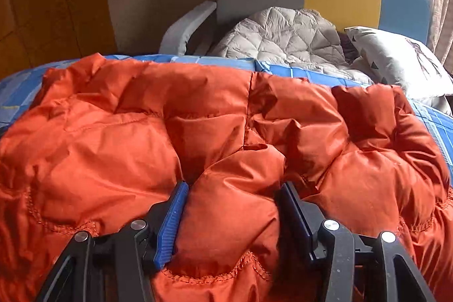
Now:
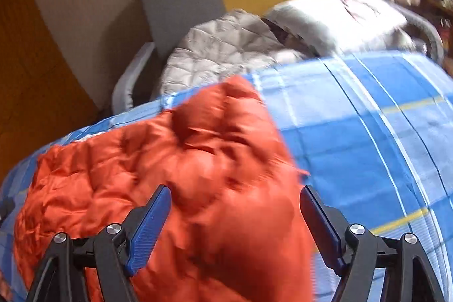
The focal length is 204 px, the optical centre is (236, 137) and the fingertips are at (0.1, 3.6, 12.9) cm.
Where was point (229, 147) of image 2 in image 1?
[427, 167]
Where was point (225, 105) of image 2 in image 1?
[397, 115]
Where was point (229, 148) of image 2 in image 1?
[428, 167]
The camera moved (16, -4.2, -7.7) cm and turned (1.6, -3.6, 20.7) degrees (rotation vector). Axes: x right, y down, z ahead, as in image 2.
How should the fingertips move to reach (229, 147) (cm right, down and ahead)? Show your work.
Same point in image 1: (427, 167)
Lens distortion: too large to triangulate
Depth ≈ 16.8 cm
Right of the camera = (x − centre x) × depth ÷ focal length = (229 − 236) × 16.8 ÷ 204 = -0.6 cm
Down from the camera = (y − centre y) × depth ÷ focal length = (147 − 137) × 16.8 ÷ 204 = 0.8 cm
From the fingertips = (right, down, depth) − fingertips = (-0.6, 0.8, 16.8) − (0.1, 3.6, 12.9) = (-0.7, -2.8, 3.9) cm
Would closing now pinch that exact spot? no
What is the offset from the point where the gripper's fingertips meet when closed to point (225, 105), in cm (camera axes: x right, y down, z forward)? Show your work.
Same point in image 1: (397, 115)
Lens distortion: too large to triangulate
Depth ≈ 20.9 cm
Right of the camera = (x − centre x) × depth ÷ focal length = (225 − 236) × 20.9 ÷ 204 = -1.1 cm
Down from the camera = (y − centre y) × depth ÷ focal length = (105 − 137) × 20.9 ÷ 204 = -3.3 cm
From the fingertips = (right, down, depth) − fingertips = (-1.1, -3.3, 20.9) − (0.1, 3.6, 12.9) = (-1.2, -6.9, 8.0) cm
Would closing now pinch that exact spot? no
